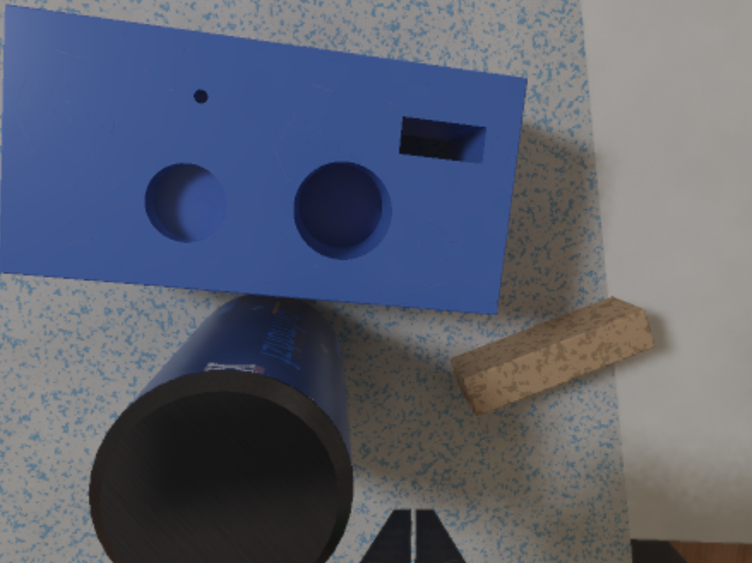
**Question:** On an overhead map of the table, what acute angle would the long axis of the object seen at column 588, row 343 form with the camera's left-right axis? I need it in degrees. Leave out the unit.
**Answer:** 20

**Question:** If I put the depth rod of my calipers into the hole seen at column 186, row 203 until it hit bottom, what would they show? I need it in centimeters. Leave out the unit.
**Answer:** 1.0

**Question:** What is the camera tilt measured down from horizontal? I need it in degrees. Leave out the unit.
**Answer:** 80

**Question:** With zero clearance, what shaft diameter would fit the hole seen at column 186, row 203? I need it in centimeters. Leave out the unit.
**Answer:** 2.5

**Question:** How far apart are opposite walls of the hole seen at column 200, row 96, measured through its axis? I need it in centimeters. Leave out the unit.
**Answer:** 0.4

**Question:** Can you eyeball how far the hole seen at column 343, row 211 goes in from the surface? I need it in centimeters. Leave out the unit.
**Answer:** 3.9

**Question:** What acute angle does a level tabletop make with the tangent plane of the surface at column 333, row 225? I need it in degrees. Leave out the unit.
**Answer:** 0

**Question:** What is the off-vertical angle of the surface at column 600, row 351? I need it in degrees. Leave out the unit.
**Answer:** 90

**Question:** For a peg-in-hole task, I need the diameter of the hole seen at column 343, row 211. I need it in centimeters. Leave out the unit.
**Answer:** 3.2

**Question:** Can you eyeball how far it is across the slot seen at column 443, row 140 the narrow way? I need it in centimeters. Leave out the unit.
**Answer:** 1.2

